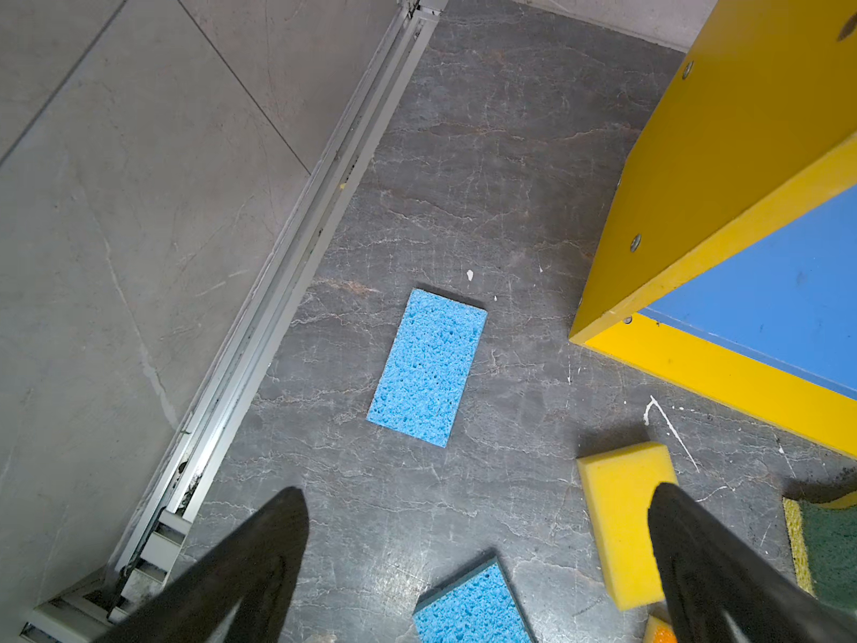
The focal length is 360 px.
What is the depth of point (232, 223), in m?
0.362
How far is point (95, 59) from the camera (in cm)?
22.1
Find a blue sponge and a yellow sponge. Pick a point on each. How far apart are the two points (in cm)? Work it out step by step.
Blue sponge: at (421, 384), depth: about 32.5 cm
Yellow sponge: at (621, 476), depth: about 28.8 cm
Difference in the image plane: about 17.7 cm
Depth difference = 32.5 - 28.8 = 3.7 cm
Total distance = sqrt(difference in the image plane^2 + depth difference^2) = sqrt(17.7^2 + 3.7^2) = 18.1 cm
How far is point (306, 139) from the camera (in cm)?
41.8
